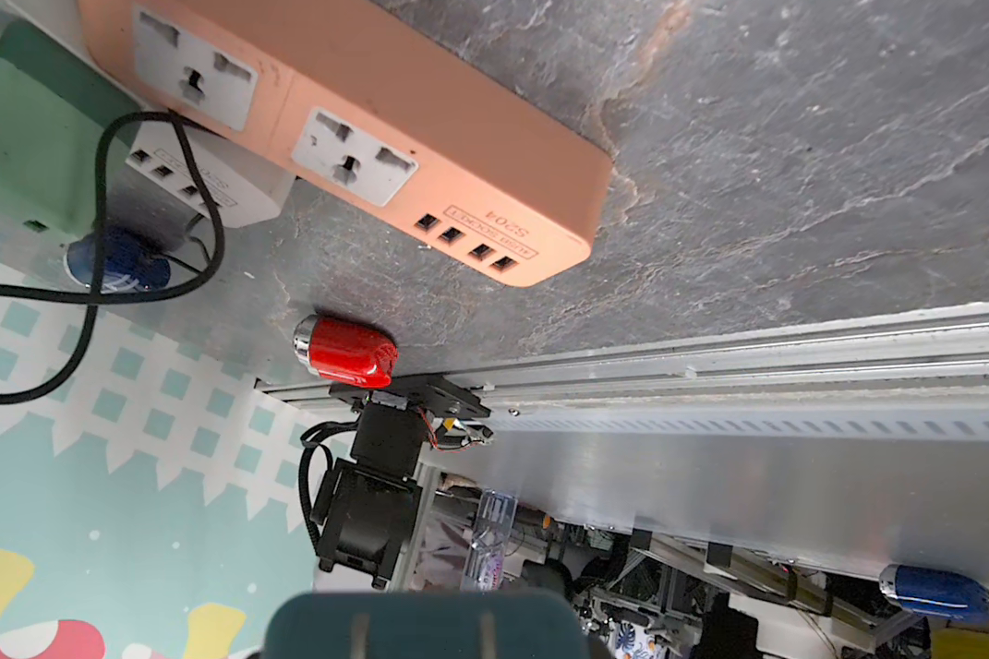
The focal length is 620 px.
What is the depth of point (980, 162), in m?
0.159
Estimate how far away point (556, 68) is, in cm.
17.6
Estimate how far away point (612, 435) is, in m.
0.494
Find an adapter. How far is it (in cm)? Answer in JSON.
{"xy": [223, 28], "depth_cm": 15.9}
